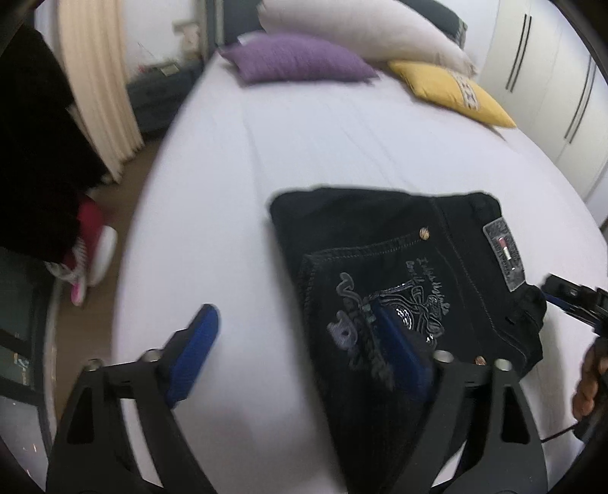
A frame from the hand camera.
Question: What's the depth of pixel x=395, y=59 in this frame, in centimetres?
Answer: Approximately 76.2 centimetres

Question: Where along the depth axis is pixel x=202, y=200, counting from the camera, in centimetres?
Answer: Approximately 21.5 centimetres

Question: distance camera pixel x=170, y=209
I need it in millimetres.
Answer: Approximately 206 millimetres

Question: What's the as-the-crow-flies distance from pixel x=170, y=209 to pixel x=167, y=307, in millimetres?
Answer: Approximately 104 millimetres

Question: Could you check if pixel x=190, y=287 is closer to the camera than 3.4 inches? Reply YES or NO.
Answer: NO

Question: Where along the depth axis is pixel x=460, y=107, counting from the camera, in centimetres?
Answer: Approximately 53.0 centimetres

